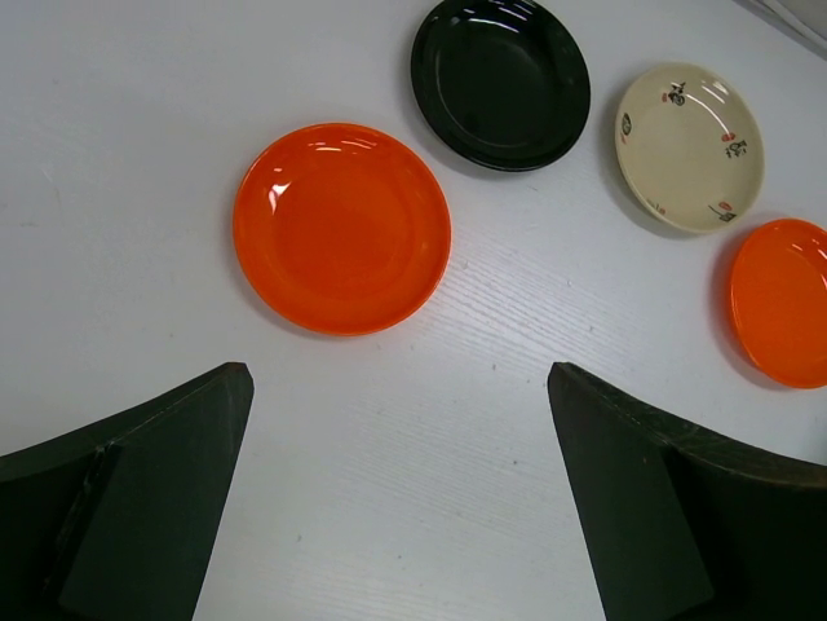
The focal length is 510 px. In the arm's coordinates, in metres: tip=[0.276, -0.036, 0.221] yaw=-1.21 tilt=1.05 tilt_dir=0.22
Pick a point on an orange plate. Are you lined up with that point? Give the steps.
Orange plate: pixel (343, 223)
Spot straight below the gripper: (336, 384)
Offset right in the image ≈ 0.002 m
Offset up in the image ≈ 0.113 m
Image right, in the arm's axes = (cos(yaw), sin(yaw)) = (cos(-1.21), sin(-1.21)) = (0.353, -0.936)
Image up, in the arm's axes = (-sin(yaw), cos(yaw)) = (0.936, 0.353)
Move = offset right × image right + offset up × image up = 0.002 × (0.353, -0.936) + 0.113 × (0.936, 0.353) = (0.106, 0.038) m
Goal = tip + move = (0.276, -0.036) + (0.106, 0.038) = (0.382, 0.002) m
Length of the move = √(0.106² + 0.038²) = 0.113 m
Lined up (within 0.02 m)? 0.113 ≥ 0.02, so no
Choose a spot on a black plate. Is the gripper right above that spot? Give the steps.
Black plate: pixel (498, 67)
Spot straight below the gripper: (336, 384)
Offset right in the image ≈ 0.122 m
Offset up in the image ≈ 0.249 m
Image right, in the arm's axes = (cos(yaw), sin(yaw)) = (cos(-1.21), sin(-1.21)) = (0.353, -0.936)
Image up, in the arm's axes = (-sin(yaw), cos(yaw)) = (0.936, 0.353)
Move = offset right × image right + offset up × image up = 0.122 × (0.353, -0.936) + 0.249 × (0.936, 0.353) = (0.276, -0.026) m
Goal = tip + move = (0.276, -0.036) + (0.276, -0.026) = (0.552, -0.062) m
Length of the move = √(0.276² + (-0.026)²) = 0.277 m
Lined up (within 0.02 m)? 0.277 ≥ 0.02, so no
